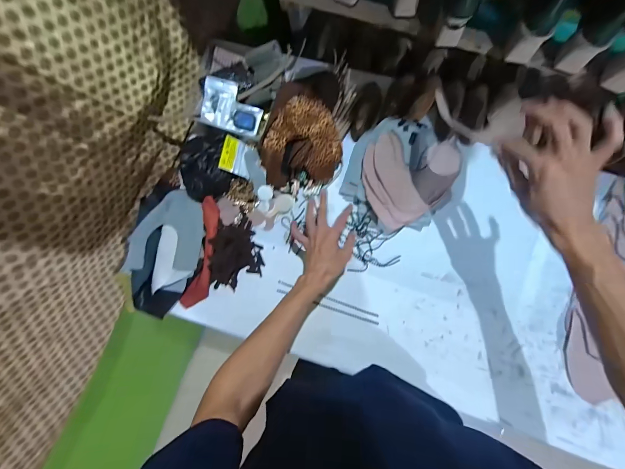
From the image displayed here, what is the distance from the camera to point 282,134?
0.61 metres

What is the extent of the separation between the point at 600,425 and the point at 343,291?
22.27 inches

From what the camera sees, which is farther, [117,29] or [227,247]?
[227,247]

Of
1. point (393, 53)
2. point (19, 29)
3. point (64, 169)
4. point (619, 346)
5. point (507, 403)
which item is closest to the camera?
point (619, 346)

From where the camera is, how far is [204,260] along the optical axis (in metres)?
0.65

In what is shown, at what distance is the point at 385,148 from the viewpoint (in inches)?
23.61

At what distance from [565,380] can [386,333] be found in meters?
0.37

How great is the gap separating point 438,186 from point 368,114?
8.87 inches

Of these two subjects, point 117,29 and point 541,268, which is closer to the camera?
point 117,29

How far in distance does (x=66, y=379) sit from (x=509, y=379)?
3.309 ft

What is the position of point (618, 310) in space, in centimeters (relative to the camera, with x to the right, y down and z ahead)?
(33.0, 8.2, 30.3)

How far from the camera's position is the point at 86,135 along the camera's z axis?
1.643ft

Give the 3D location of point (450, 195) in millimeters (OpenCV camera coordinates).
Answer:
(306, -85, 626)

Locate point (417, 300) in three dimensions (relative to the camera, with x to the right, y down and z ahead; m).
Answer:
(0.234, 0.148, 0.630)

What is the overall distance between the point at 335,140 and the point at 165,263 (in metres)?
0.47

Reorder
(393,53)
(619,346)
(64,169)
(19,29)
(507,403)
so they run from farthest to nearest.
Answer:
1. (393,53)
2. (507,403)
3. (64,169)
4. (19,29)
5. (619,346)

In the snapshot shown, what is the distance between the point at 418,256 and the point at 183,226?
547 millimetres

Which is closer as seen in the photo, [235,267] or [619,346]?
[619,346]

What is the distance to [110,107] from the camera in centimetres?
51.1

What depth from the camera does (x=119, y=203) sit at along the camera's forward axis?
2.106 ft

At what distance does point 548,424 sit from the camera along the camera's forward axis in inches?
22.26

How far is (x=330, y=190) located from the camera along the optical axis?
65.7cm

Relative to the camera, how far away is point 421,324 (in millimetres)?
622
